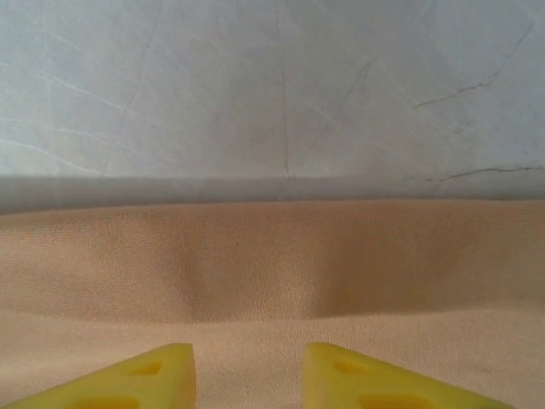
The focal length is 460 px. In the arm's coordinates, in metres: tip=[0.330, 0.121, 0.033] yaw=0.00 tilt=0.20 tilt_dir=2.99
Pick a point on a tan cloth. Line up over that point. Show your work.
Tan cloth: pixel (492, 297)
Going straight down, the gripper lands at: (262, 306)
Offset right in the picture ≈ 0.050 m
Offset up in the picture ≈ 0.009 m
Picture right, in the arm's axes = (cos(yaw), sin(yaw)) = (cos(0.00), sin(0.00)) = (1.000, 0.000)
Picture up, in the arm's axes = (-sin(yaw), cos(yaw)) = (0.000, 1.000)
Move = offset right × picture right + offset up × picture up = 0.050 × (1.000, 0.000) + 0.009 × (0.000, 1.000) = (0.050, 0.009) m
Target = tip + move = (0.330, 0.121) + (0.050, 0.009) = (0.380, 0.130) m
Length of the move = √(0.050² + 0.009²) = 0.051 m
Already lined up (within 0.02 m)? 0.051 ≥ 0.02, so no
